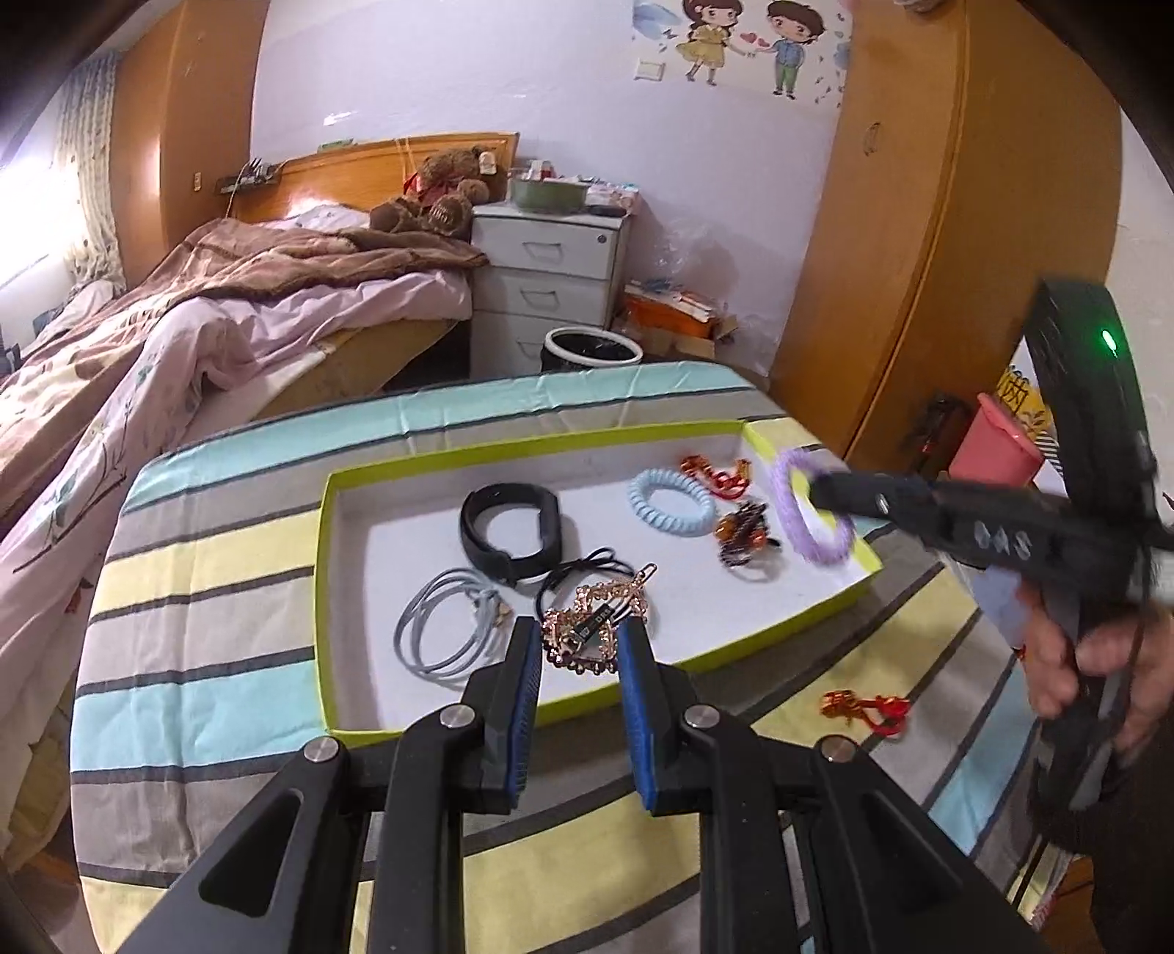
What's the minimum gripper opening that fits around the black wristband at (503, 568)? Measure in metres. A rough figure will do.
About 0.05 metres.
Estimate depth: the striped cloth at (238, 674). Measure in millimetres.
About 156 millimetres.
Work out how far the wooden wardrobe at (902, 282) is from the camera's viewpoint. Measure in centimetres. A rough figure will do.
About 64 centimetres.
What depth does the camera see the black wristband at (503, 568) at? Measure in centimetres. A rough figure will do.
About 21 centimetres.
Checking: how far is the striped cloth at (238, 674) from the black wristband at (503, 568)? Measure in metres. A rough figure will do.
About 0.14 metres.
